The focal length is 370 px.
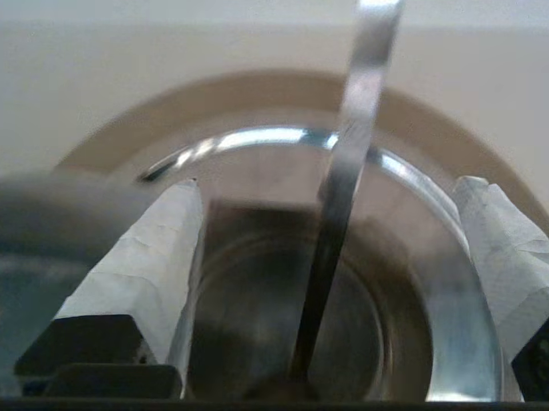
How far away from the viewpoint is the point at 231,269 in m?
0.192

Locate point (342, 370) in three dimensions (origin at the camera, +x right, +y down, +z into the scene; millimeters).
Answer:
(33, 80, 175)

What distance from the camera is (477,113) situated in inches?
8.39

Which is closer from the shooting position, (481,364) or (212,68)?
(481,364)

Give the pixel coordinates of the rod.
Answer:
[342, 188]

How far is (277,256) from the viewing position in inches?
7.61

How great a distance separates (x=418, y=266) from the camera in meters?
0.186

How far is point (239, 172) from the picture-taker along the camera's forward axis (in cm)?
20.6

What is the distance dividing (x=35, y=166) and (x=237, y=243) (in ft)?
0.408

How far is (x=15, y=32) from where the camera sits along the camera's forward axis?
0.251 meters

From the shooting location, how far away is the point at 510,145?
20.6cm

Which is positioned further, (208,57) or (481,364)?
(208,57)

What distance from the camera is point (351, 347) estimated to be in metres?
0.178

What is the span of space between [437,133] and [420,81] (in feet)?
0.125

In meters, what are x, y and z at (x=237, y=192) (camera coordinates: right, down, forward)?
(-0.020, -0.007, 0.204)

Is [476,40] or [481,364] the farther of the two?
[476,40]

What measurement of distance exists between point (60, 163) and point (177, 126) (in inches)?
2.68

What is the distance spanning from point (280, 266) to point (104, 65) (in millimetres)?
166

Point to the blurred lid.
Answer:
(16,256)
